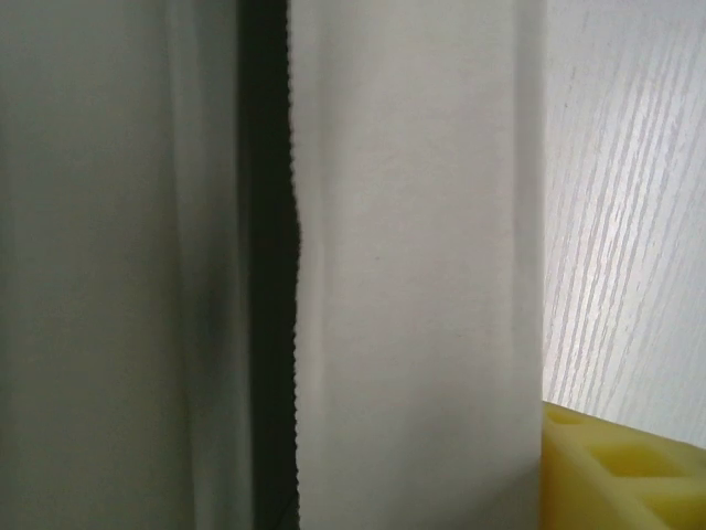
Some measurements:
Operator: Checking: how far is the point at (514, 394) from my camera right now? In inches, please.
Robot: 2.9 in
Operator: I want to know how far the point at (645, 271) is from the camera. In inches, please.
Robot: 6.3 in
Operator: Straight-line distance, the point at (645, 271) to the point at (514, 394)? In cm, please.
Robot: 12.2 cm
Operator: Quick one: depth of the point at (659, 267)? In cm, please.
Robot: 15.9 cm
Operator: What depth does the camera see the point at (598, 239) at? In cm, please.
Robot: 16.0 cm
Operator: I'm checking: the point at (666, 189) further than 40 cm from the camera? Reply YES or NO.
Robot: NO
